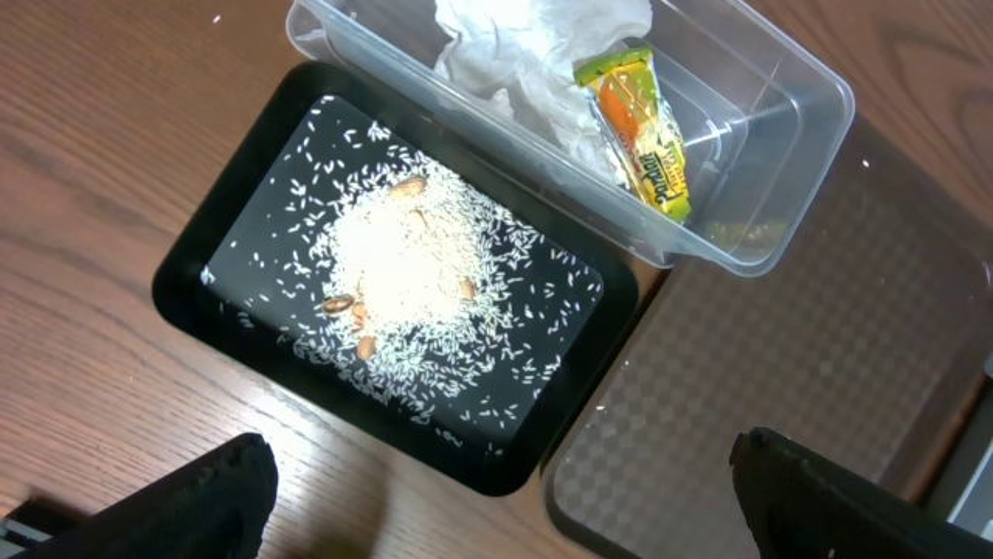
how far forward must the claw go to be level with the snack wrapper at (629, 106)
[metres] 0.285
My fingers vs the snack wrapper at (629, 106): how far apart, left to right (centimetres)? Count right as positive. 8.7
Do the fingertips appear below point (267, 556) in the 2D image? no
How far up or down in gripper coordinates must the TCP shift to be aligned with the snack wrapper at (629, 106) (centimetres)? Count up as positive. 2.8
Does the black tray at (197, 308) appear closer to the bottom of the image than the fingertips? no
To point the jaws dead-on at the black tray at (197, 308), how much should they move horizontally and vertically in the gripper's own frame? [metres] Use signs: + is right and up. (-0.200, -0.090)
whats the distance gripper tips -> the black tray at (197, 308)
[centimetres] 31.0
